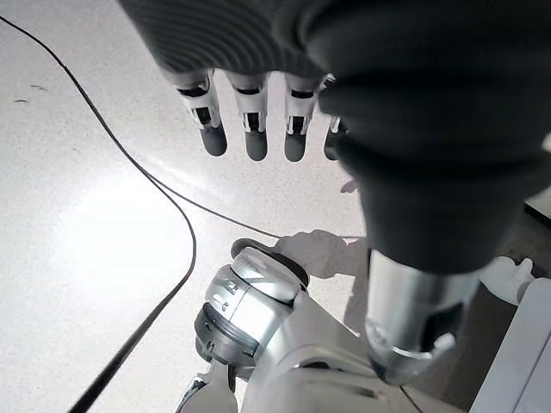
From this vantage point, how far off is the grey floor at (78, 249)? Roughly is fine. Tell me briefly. Looking through the camera, the grey floor at (78, 249) is about 24 in away.
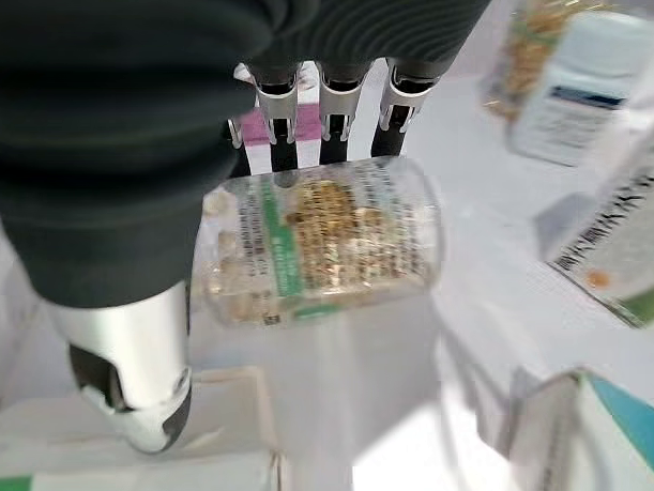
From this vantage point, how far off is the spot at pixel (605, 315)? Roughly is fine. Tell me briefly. Looking through the camera, the spot at pixel (605, 315) is about 5 in away.
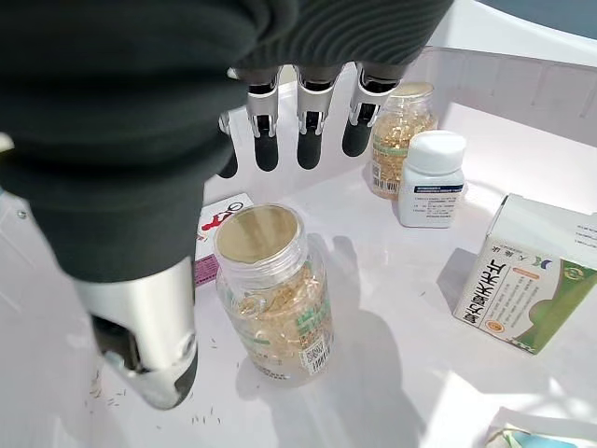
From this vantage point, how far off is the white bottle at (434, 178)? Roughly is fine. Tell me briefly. Looking through the camera, the white bottle at (434, 178) is about 9 in away.
